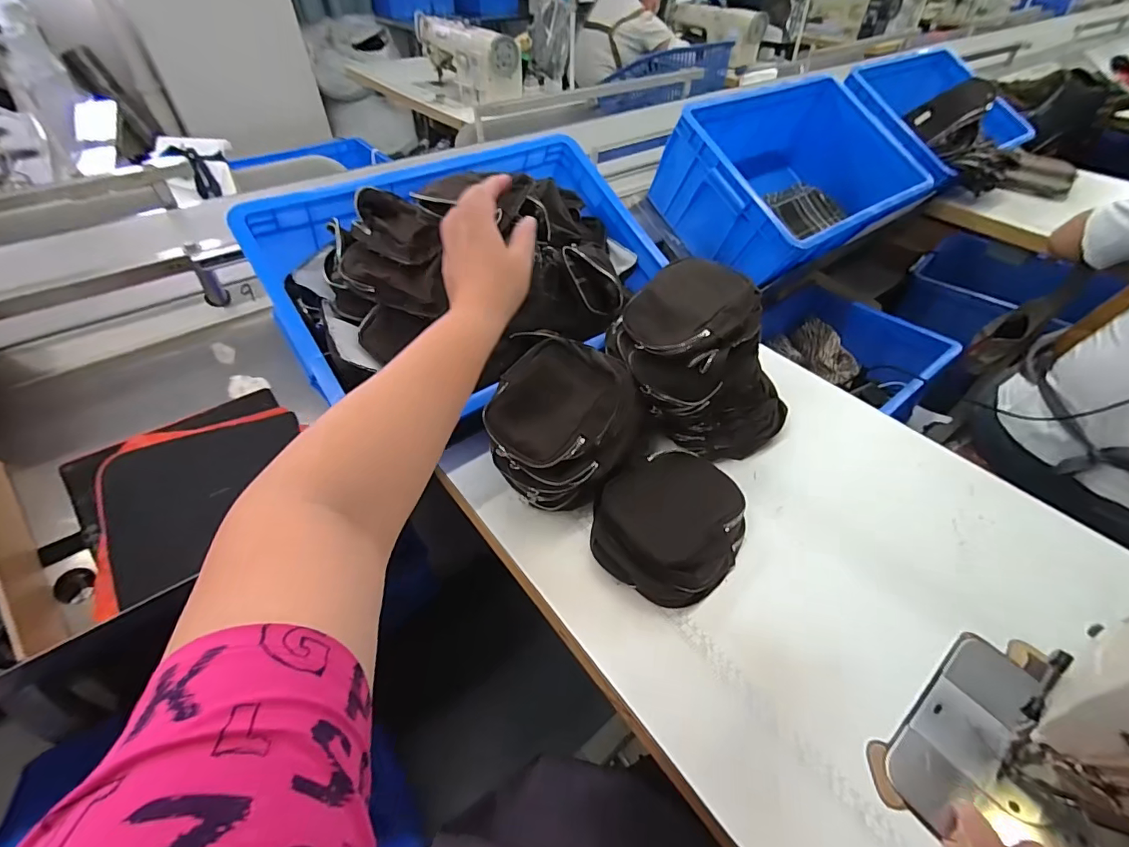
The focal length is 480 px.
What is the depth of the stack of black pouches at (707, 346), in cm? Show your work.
Edges: (655, 275), (768, 442)
Actual size ≈ 24.7 cm
Size in the image = √((768 − 655)² + (442 − 275)²) = 202 px
Depth = focal length × actual size / size in the image = 480 × 24.7 / 202 = 58.7 cm
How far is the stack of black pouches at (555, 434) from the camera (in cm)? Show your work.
Edges: (618, 361), (507, 481)
Actual size ≈ 18.9 cm
Size in the image = √((618 − 507)² + (481 − 361)²) = 163 px
Depth = focal length × actual size / size in the image = 480 × 18.9 / 163 = 55.7 cm
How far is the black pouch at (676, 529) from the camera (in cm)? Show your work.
Edges: (668, 450), (668, 608)
Actual size ≈ 17.0 cm
Size in the image = 608 − 450 = 158 px
Depth = focal length × actual size / size in the image = 480 × 17.0 / 158 = 51.6 cm
